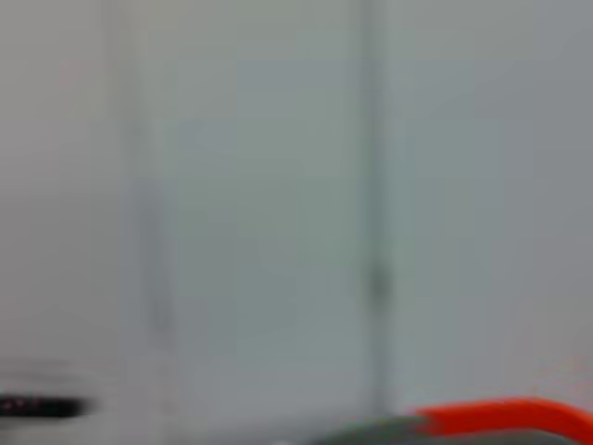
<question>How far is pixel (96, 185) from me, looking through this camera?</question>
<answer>25.0 inches.</answer>
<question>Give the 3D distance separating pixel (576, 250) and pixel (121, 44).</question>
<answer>24.1 inches.</answer>
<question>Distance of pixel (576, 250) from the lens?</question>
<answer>29.3 inches.</answer>
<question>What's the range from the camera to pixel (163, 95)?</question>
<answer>24.5 inches.</answer>
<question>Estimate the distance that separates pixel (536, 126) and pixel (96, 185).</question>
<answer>20.6 inches.</answer>
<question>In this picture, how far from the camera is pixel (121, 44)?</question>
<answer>23.5 inches.</answer>
